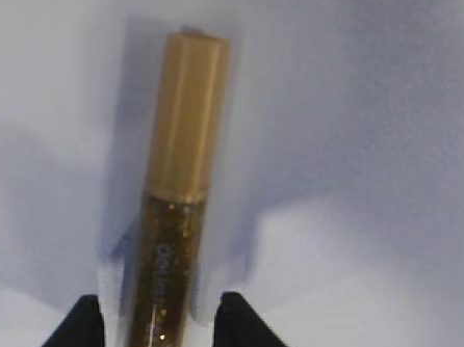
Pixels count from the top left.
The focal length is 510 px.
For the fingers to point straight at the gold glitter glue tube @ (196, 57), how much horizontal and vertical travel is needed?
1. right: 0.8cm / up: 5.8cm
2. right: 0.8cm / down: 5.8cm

1

